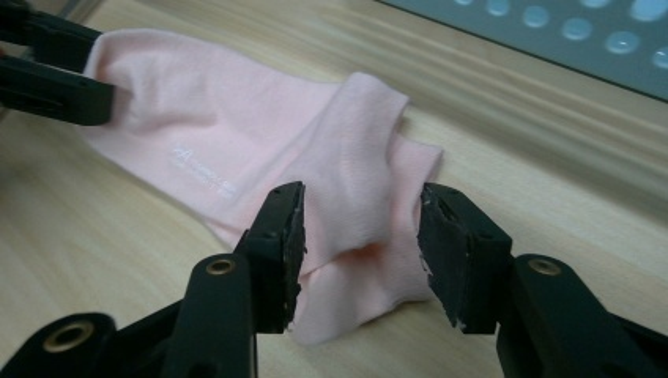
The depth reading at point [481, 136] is 144mm.
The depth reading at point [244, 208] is 145mm.
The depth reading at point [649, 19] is 108mm.
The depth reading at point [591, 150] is 132mm.
